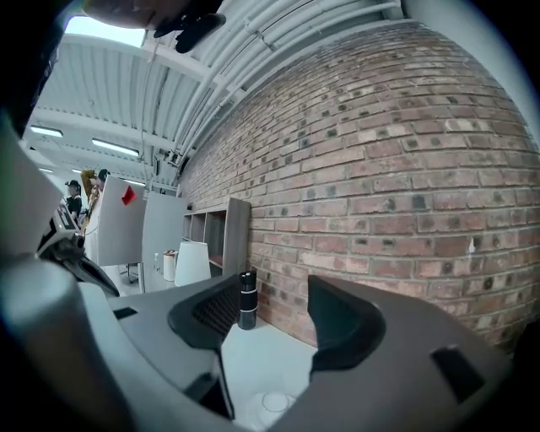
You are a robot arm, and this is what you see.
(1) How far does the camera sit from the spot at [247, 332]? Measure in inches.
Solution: 16.3
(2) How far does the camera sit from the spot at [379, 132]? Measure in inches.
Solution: 12.0
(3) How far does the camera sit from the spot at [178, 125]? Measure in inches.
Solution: 69.8
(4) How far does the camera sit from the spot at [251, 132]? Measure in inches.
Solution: 32.2
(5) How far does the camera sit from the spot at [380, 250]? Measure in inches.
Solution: 11.2
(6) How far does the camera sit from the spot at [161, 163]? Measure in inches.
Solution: 104.9
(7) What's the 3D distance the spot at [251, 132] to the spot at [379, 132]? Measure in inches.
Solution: 31.0
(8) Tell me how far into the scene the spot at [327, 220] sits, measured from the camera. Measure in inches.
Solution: 15.9
